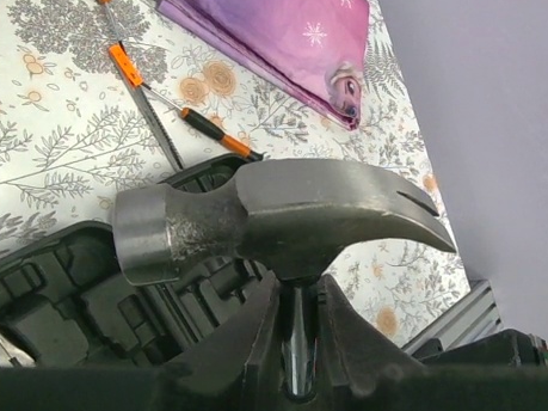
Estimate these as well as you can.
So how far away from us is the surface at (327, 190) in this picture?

About 10.5 centimeters.

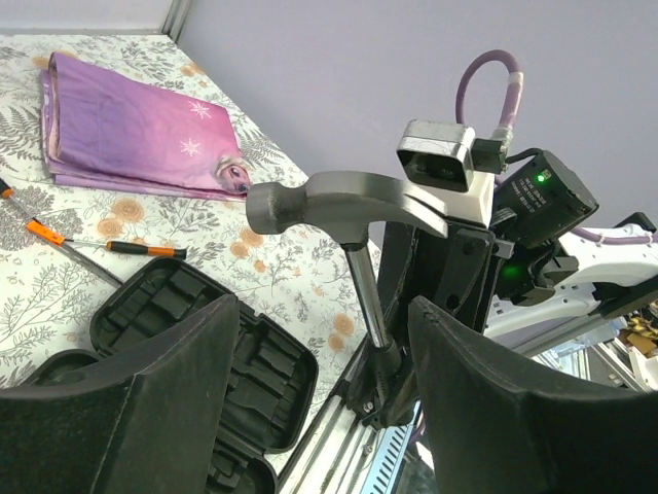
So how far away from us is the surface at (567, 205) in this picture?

About 27.8 centimeters.

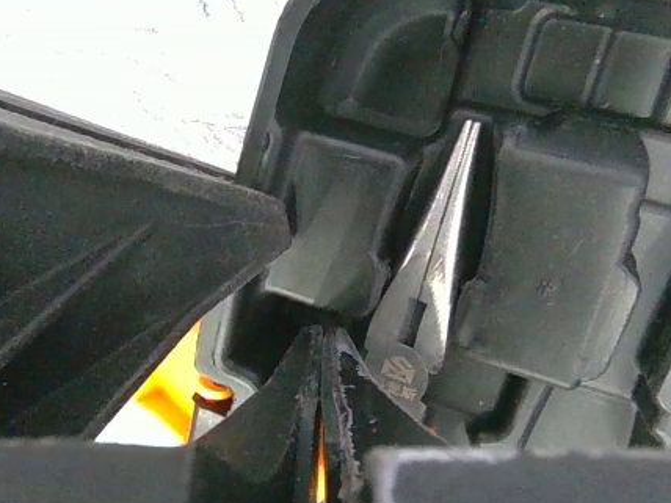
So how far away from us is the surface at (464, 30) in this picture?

About 13.4 centimeters.

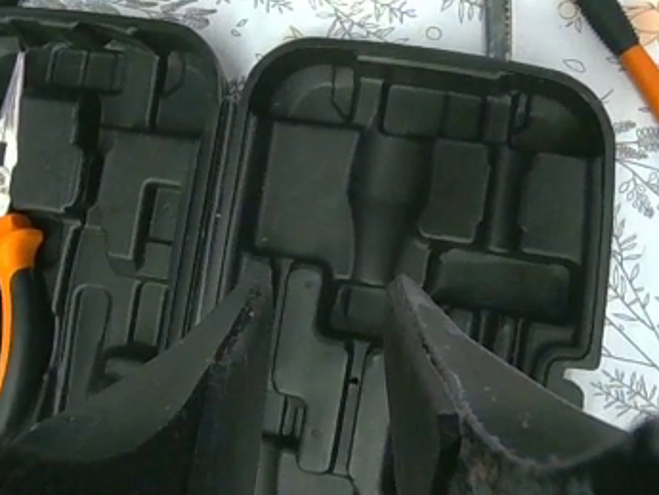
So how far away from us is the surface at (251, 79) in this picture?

About 29.0 centimeters.

